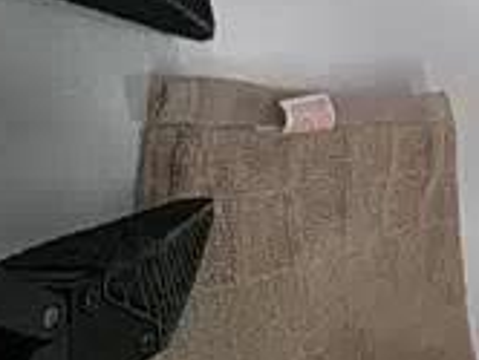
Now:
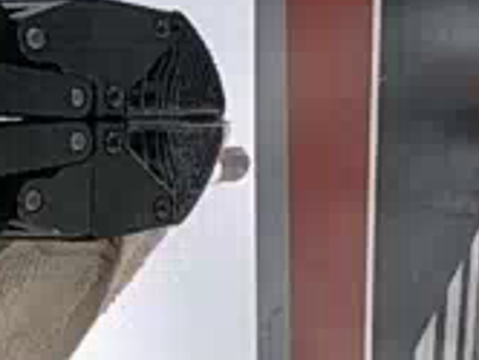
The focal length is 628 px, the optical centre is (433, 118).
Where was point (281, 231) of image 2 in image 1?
out of view
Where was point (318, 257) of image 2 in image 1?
out of view
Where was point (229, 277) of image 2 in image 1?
out of view
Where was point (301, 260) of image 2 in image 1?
out of view
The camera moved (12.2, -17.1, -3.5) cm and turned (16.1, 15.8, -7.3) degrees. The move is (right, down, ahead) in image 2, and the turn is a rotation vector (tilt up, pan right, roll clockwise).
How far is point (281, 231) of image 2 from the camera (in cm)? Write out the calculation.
Same point in image 1: out of view, so can't triangulate
Estimated depth: about 234.6 cm
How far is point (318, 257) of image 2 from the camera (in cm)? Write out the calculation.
Same point in image 1: out of view, so can't triangulate
Estimated depth: about 272.9 cm
